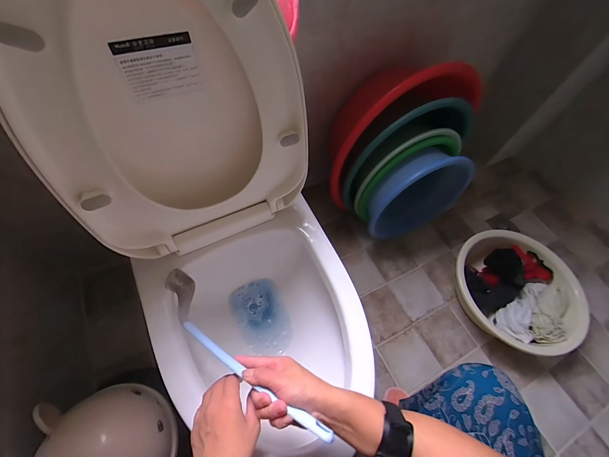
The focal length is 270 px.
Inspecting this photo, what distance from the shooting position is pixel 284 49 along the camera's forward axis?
0.365 m

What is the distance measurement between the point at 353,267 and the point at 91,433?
849mm

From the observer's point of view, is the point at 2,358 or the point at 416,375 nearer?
the point at 2,358

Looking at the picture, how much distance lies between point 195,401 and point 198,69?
488 mm

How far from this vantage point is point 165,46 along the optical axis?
1.112ft

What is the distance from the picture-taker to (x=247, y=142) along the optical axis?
1.446ft

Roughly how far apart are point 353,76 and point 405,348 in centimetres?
83.3

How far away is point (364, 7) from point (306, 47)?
0.505 feet

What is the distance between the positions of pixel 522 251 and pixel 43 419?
48.89 inches

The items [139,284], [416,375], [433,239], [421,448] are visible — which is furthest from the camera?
[433,239]

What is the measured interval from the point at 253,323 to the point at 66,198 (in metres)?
0.432

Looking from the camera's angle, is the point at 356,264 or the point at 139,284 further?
the point at 356,264

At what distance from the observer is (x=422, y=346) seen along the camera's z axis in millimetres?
852

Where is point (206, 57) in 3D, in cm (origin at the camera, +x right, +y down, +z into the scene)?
(-12.8, -22.4, 35.8)

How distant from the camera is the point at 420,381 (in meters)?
0.813

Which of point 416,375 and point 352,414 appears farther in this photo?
point 416,375

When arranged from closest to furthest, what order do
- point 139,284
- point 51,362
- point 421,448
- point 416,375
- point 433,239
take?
1. point 421,448
2. point 139,284
3. point 51,362
4. point 416,375
5. point 433,239

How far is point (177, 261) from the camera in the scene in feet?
1.710

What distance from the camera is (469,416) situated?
400mm

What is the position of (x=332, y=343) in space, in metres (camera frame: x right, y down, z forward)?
(0.060, 0.253, 0.601)

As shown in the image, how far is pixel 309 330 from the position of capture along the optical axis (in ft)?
2.067

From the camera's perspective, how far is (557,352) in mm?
755

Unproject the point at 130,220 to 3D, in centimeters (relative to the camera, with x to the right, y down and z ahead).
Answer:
(-27.4, -1.3, 43.1)
